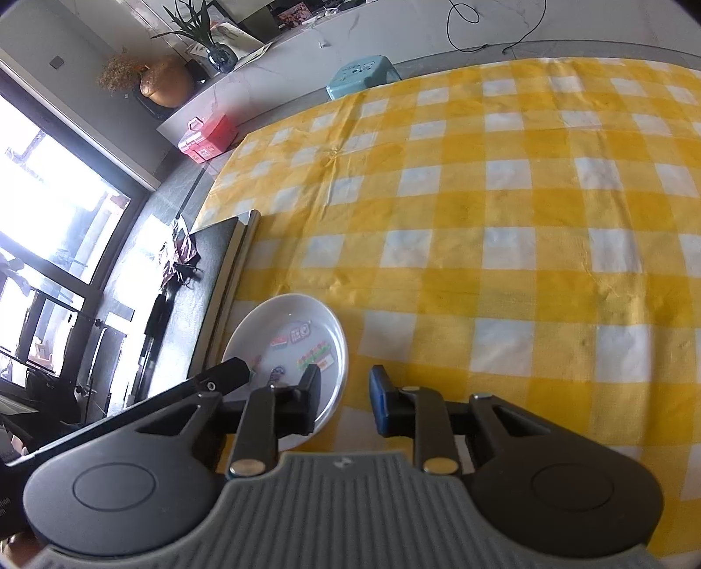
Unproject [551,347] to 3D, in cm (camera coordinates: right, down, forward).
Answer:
(9.5, 2.4, 12.8)

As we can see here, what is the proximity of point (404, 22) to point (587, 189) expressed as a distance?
1.210 m

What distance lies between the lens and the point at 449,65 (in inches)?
36.22

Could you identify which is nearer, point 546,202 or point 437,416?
point 437,416

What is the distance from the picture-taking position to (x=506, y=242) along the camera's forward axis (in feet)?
0.528

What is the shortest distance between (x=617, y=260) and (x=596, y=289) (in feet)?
0.071

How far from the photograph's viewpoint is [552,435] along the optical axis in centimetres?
6.0

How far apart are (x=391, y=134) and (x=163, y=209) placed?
181.4 cm

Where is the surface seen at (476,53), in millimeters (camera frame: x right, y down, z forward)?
(479, -885, 890)

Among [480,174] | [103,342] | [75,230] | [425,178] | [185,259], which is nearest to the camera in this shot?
[480,174]

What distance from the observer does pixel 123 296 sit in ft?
4.917

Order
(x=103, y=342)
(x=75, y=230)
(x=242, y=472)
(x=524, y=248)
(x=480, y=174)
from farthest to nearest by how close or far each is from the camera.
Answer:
(x=75, y=230) > (x=103, y=342) > (x=480, y=174) > (x=524, y=248) > (x=242, y=472)

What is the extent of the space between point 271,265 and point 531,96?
25.0 centimetres

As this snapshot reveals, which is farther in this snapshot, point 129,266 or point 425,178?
point 129,266

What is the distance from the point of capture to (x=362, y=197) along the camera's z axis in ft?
0.758

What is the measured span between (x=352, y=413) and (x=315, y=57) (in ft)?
4.740

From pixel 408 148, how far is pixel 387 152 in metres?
0.018

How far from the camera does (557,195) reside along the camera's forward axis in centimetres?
15.5

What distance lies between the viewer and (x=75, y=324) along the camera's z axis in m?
1.417

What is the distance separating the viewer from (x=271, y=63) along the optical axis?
1.184m

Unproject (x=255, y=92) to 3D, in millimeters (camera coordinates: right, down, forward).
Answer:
(-438, -993, 1347)

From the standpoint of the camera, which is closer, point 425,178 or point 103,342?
point 425,178

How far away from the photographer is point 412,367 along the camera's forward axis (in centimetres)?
16.0
